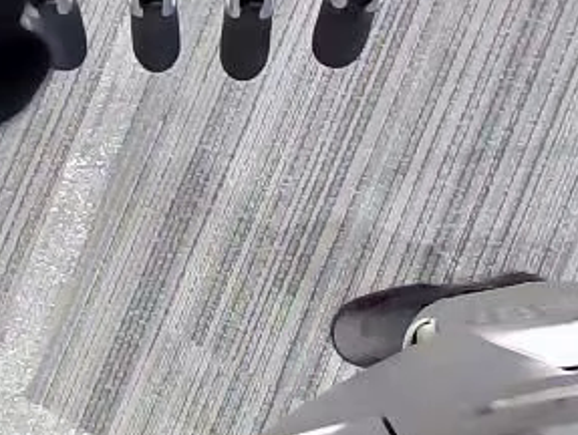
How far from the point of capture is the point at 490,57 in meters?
0.621

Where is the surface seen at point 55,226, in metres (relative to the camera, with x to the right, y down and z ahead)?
(-0.251, 0.012, 0.629)

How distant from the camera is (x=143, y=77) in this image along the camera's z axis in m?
0.629

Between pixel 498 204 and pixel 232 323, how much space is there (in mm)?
268

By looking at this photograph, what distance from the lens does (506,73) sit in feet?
2.035

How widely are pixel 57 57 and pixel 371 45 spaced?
47.5cm

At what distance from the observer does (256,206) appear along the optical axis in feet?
2.029

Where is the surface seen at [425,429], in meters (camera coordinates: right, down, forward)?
(0.034, 0.055, 0.176)

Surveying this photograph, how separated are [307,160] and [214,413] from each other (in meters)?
0.265

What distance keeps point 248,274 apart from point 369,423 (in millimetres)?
439

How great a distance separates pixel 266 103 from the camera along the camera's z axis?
0.623m

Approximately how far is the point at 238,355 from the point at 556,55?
16.07 inches

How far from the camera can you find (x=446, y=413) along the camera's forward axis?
184 millimetres

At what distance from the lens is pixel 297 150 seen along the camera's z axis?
0.619m

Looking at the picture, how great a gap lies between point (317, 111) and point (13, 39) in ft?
1.900

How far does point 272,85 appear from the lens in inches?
24.49

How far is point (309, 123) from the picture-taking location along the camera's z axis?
0.620m

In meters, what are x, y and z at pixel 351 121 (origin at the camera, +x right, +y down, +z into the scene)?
(0.059, -0.095, 0.619)
